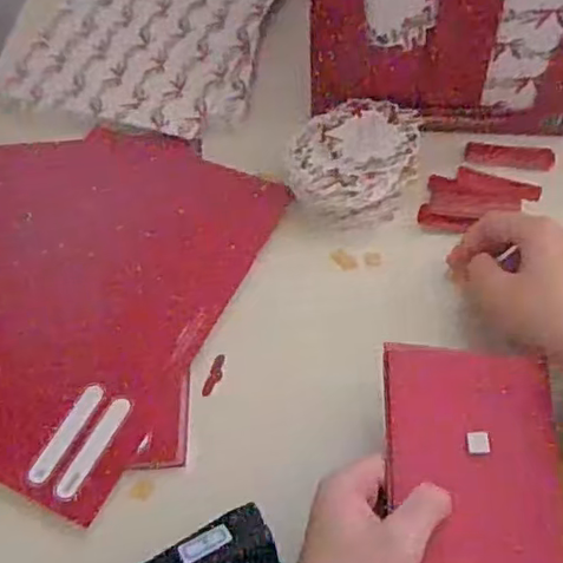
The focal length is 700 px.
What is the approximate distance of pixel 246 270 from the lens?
0.465 m

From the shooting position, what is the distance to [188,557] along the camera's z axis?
0.314m

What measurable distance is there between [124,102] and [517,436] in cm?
37.6

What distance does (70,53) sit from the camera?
58.5 cm

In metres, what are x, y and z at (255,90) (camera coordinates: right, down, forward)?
(-0.020, -0.148, 0.560)

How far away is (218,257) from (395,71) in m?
0.177

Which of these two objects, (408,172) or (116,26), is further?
(116,26)

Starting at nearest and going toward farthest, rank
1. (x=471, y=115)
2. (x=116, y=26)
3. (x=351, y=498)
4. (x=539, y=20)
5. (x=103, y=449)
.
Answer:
(x=351, y=498)
(x=103, y=449)
(x=539, y=20)
(x=471, y=115)
(x=116, y=26)

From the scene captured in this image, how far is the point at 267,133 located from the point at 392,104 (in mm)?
95

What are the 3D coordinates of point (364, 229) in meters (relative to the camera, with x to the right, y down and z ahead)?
(0.056, -0.035, 0.484)

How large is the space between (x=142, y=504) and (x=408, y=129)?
301 millimetres

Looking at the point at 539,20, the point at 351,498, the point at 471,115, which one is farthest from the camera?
the point at 471,115

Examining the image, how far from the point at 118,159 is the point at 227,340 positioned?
16.8 cm

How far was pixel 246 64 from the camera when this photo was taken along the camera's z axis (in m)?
0.574

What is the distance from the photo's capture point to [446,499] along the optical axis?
0.338 m

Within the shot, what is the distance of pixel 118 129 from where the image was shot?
0.531 metres

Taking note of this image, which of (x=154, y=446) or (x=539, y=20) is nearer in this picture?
(x=154, y=446)

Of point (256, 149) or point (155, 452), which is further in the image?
point (256, 149)

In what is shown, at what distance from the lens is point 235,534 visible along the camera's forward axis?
32.2 cm

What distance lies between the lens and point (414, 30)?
46.7 cm

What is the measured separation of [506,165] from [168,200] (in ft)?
0.804

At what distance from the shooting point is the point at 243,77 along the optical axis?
56.6 cm

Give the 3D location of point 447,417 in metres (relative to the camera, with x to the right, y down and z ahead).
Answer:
(0.086, 0.071, 0.360)
